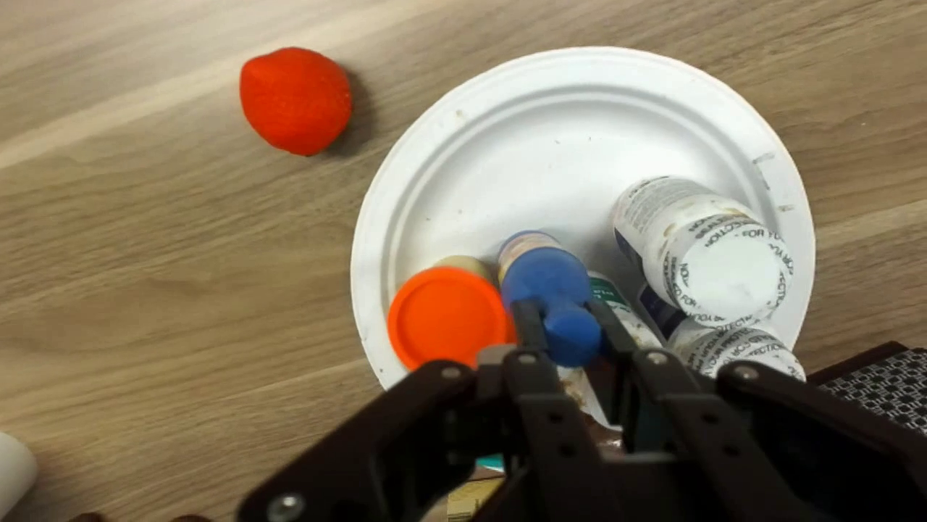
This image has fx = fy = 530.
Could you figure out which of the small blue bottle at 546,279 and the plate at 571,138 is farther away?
the plate
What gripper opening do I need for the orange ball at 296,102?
approximately 4.4 cm
